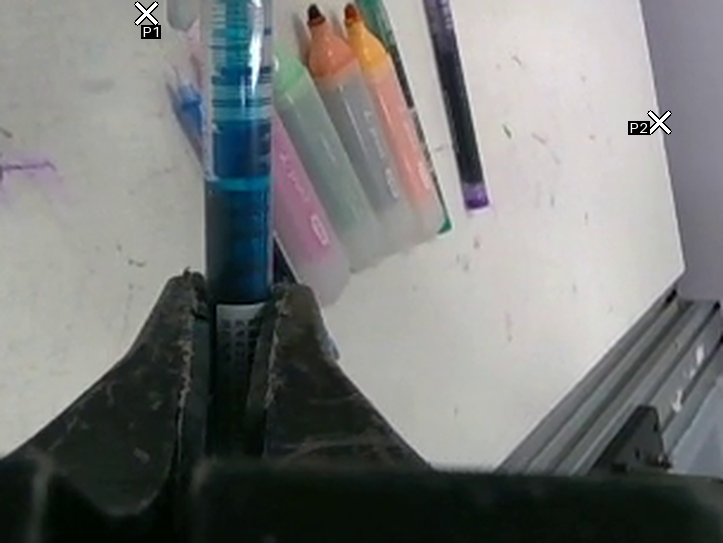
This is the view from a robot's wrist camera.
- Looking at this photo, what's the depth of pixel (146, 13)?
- 284 mm
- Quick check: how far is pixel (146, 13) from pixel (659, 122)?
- 563 mm
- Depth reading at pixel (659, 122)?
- 756 mm
